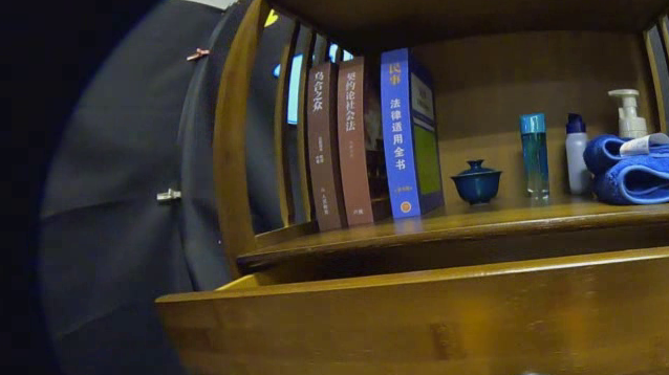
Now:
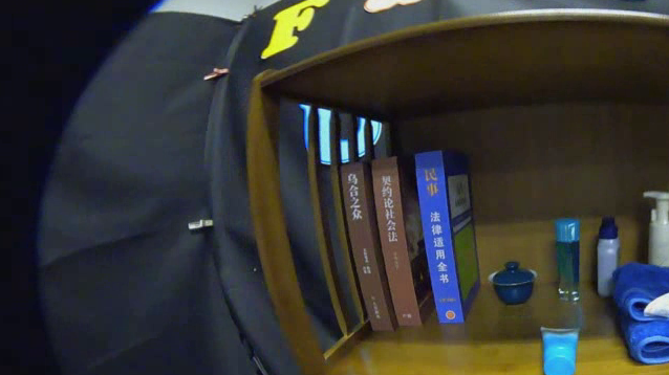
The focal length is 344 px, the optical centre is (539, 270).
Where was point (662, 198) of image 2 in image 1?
[627, 95]
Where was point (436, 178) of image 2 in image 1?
[400, 71]
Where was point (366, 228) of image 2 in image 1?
[325, 118]
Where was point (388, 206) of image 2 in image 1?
[349, 98]
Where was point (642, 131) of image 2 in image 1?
[602, 52]
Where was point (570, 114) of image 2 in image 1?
[532, 39]
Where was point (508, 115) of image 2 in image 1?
[472, 42]
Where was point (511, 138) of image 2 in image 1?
[475, 61]
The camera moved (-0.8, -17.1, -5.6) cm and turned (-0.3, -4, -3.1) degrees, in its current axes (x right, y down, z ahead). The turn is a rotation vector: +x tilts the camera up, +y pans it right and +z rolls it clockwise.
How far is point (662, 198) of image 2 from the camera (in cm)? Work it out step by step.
Match in image 1: (627, 95)
Lens distortion: too large to triangulate
Estimated depth ≈ 48.4 cm
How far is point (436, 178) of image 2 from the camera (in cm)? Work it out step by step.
Match in image 1: (400, 71)
Lens distortion: too large to triangulate
Estimated depth ≈ 41.1 cm
